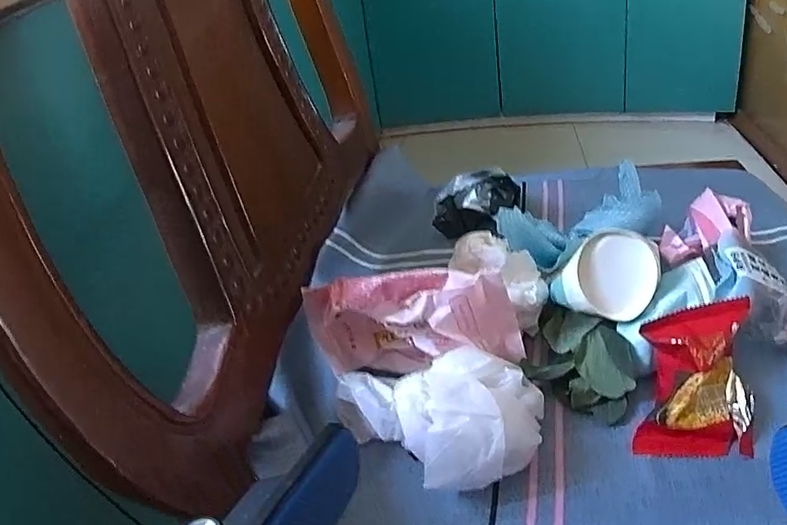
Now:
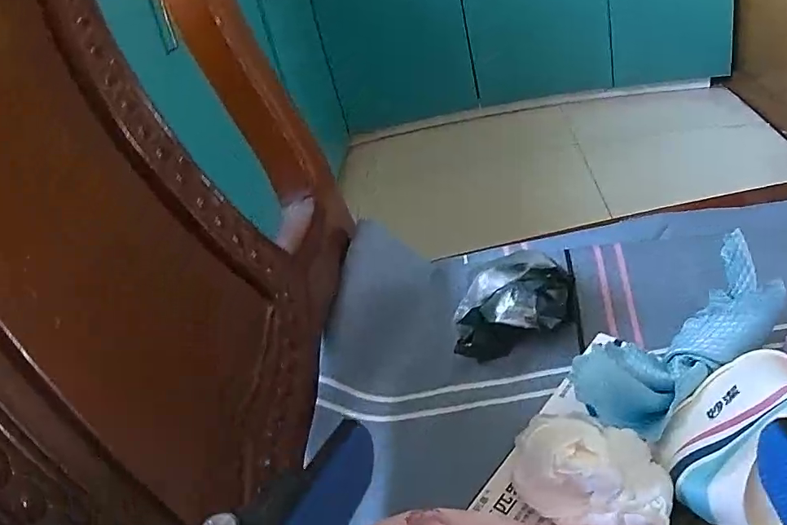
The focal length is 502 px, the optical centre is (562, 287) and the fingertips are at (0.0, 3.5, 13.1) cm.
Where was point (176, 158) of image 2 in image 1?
[288, 64]
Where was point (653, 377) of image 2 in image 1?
[554, 238]
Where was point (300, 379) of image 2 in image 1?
[328, 210]
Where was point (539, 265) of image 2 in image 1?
[497, 174]
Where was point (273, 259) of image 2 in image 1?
[328, 141]
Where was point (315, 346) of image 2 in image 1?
[340, 203]
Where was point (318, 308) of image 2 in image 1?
[348, 181]
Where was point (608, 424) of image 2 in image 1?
[514, 248]
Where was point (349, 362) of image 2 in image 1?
[360, 226]
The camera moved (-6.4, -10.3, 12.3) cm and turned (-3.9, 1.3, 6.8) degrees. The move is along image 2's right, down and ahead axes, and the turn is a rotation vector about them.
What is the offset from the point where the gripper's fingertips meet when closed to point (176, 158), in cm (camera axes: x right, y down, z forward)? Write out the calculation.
Match in image 1: (288, 64)
Lens distortion: too large to triangulate
Depth ≈ 15.7 cm
Right of the camera ≈ -16.0 cm
Down from the camera ≈ -5.3 cm
From the fingertips = (right, down, depth) - fingertips = (-16.0, -5.3, 15.7) - (0.0, 3.5, 13.1) = (-16.0, -8.8, 2.6) cm
Would the fingertips close on that exact spot? no
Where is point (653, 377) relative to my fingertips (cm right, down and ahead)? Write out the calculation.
Match in image 1: (554, 238)
Lens distortion: small
With the camera's turn undone = (554, 238) rotated by (3.9, -1.3, -6.8) degrees = (535, 205)
Parallax in y = 205 - 377 = -172 px
Pixels from centre = 205 - 287 = -82 px
Depth = (focal length × move down - pixels from centre × move ahead) / parallax = (502 × (-10.3) - (-82) × 12.3) / (-172) = (-5170.6 - (-1008.6)) / (-172) = -4162 / (-172) = 24.2 cm
Right of the camera = (x - centre x) × depth / focal length = (653 - 562) × 24.2 / 502 = 4.4 cm
Down from the camera = (y - centre y) × depth / focal length = (377 - 287) × 24.2 / 502 = 4.3 cm
From the fingertips = (right, down, depth) - fingertips = (4.4, 4.3, 24.2) - (0.0, 3.5, 13.1) = (4.4, 0.8, 11.1) cm
Would the fingertips close on that exact spot? no
